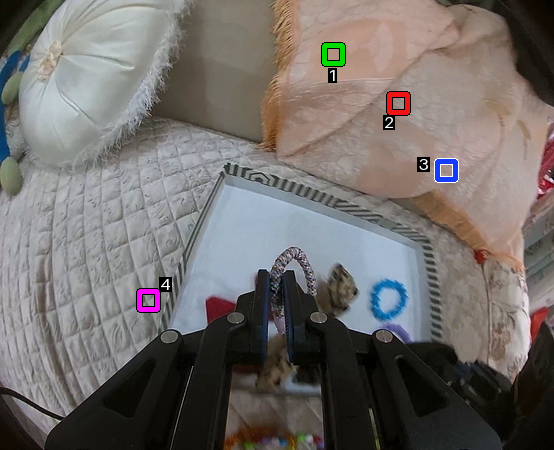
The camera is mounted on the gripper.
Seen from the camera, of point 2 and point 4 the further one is point 2.
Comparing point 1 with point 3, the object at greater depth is point 3.
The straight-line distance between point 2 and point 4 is 40cm.
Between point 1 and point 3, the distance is 24cm.
